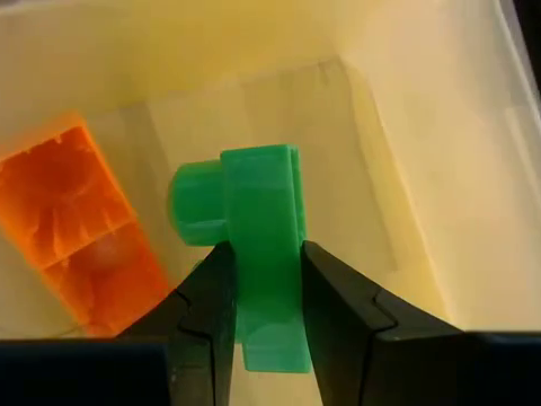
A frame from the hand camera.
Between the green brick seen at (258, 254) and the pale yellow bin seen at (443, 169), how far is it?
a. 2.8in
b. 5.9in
b
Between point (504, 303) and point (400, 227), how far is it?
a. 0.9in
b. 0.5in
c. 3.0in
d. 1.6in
c
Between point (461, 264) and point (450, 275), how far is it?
0.4in
